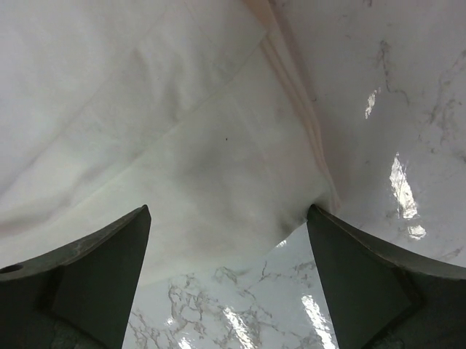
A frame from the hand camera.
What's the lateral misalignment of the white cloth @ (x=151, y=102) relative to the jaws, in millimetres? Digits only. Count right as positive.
-43

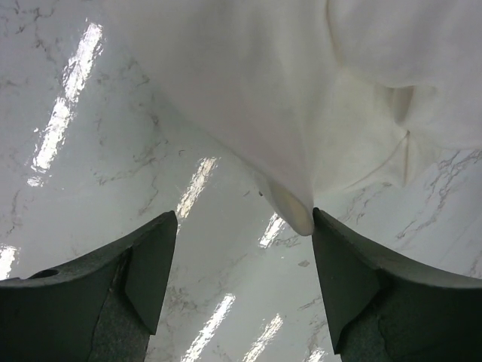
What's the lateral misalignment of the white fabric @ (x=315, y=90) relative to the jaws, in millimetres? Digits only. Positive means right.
47

